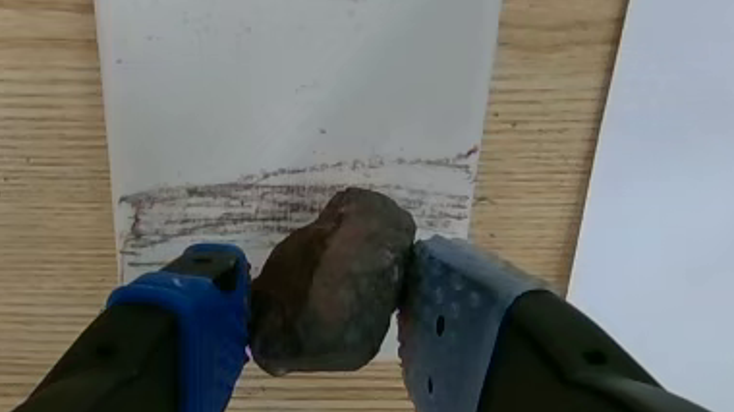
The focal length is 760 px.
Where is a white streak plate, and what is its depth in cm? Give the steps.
Position in the image: (298, 26)
Endpoints: (99, 37), (497, 37)
Apparent size = 497 − 99 = 398 px
Actual size ≈ 6.2 cm
Depth = focal length × actual size / apparent size = 760 × 6.2 / 398 = 11.8 cm
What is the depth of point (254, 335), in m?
0.138
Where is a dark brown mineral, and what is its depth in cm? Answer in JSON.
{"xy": [333, 283], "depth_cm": 12.6}
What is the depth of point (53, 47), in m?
0.129
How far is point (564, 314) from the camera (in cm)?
10.7
